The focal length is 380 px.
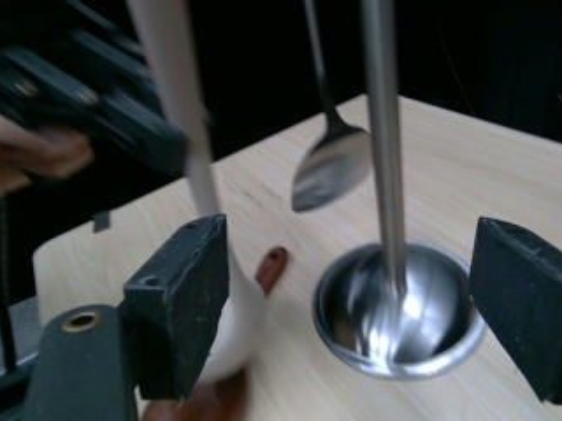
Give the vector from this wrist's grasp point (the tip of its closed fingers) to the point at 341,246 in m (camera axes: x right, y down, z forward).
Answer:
(0.046, 0.031, 0.284)

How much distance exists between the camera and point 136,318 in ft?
0.222

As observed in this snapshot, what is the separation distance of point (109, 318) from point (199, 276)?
0.018 metres

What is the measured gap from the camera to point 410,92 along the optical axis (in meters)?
1.449

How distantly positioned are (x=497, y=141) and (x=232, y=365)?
439mm

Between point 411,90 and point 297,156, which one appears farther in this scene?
point 411,90

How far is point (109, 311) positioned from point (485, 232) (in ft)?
0.270

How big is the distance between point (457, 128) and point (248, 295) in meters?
0.430

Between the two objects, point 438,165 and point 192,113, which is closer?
point 192,113

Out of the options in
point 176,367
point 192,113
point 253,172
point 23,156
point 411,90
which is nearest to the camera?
point 176,367

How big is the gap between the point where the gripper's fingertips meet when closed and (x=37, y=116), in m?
0.150

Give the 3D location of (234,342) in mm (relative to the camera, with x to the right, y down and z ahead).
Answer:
(-29, 84, 246)

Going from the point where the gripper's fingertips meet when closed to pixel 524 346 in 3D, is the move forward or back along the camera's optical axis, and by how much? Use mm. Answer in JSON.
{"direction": "back", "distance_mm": 37}

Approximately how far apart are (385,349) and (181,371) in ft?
0.828

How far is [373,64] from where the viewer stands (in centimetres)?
20.2

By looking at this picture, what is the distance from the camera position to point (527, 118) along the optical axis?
123.8 cm

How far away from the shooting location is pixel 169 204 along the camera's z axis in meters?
0.538

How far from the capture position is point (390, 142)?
23.0cm

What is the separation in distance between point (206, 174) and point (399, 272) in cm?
18.5

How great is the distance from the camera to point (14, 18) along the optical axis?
0.193 m

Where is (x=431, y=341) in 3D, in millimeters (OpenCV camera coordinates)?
(116, 101, 285)

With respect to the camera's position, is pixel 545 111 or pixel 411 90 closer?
pixel 545 111

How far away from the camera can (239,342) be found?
0.247 metres

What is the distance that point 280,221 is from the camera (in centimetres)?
45.2

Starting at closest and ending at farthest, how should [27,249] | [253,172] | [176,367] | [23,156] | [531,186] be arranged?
[176,367] < [23,156] < [531,186] < [253,172] < [27,249]

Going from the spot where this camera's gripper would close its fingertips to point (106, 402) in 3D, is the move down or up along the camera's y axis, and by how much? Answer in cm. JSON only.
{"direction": "down", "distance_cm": 1.7}

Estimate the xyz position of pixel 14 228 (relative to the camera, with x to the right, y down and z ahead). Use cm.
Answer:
(-70.0, 4.9, 106.4)
